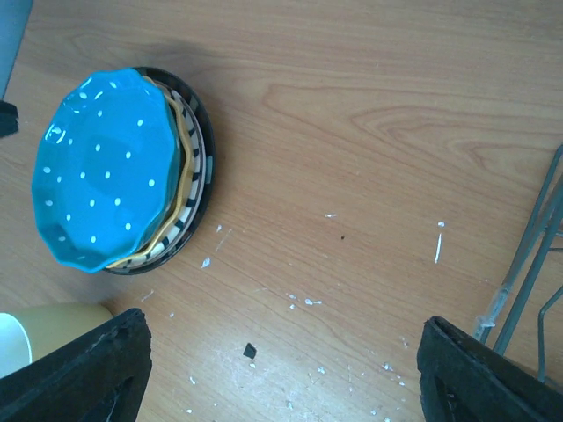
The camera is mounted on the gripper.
### distance from camera to the spot at pixel (80, 343)? Answer in centimetres. Round it. Answer in JSON.
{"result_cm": 7}

### The spot at pixel (547, 80) or the spot at pixel (25, 155), which one's closer? Answer in JSON.
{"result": "spot at pixel (547, 80)"}

### Depth check: which is nearer the camera, the spot at pixel (84, 291) or the spot at pixel (369, 86)? Answer in JSON.
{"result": "spot at pixel (369, 86)"}

### I'd like to know which is nearer the camera: the spot at pixel (428, 400) or the spot at pixel (132, 51). Answer in JSON.
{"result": "spot at pixel (428, 400)"}

### How distant is the spot at pixel (25, 155) from the spot at pixel (132, 51)? Answer in centimetres. Round it. Answer in JSON.
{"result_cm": 22}

### Taking depth into account, what's the distance between the spot at pixel (369, 86) and the spot at pixel (428, 400)? Answer in centimetres. Round it. Answer in JSON.
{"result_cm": 27}

